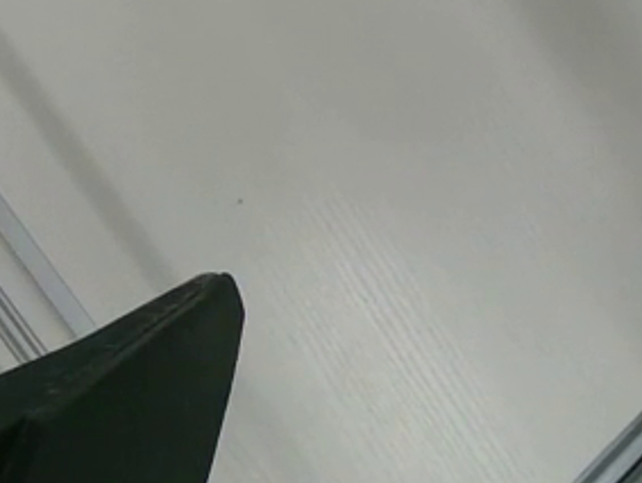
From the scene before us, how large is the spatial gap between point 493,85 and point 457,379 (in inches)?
6.39

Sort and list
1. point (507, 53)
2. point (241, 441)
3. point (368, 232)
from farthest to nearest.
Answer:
point (507, 53), point (368, 232), point (241, 441)

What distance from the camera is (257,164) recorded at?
1.415ft

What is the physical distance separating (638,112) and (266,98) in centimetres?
22.7

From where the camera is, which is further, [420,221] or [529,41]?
[529,41]

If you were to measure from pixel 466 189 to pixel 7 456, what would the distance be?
393mm

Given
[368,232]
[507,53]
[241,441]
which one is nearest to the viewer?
[241,441]

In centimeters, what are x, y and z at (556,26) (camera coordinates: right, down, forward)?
(13.8, -12.7, 50.2)

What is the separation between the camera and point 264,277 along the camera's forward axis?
42.3 cm

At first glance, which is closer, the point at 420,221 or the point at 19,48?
the point at 19,48

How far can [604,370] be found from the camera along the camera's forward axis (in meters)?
0.470

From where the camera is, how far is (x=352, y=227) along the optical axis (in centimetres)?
44.0

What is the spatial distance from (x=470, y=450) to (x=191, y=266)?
0.161m

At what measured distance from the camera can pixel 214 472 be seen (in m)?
0.402

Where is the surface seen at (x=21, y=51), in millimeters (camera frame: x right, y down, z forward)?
(-128, -84, 409)

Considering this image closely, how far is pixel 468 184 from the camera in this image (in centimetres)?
46.5

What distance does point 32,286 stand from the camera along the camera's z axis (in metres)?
0.394

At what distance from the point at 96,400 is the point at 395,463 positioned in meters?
0.338

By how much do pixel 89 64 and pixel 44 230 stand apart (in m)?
0.078

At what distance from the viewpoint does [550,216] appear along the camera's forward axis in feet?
1.563

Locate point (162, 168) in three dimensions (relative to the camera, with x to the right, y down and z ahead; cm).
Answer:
(-7.0, -3.4, 41.8)

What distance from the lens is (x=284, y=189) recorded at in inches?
17.07
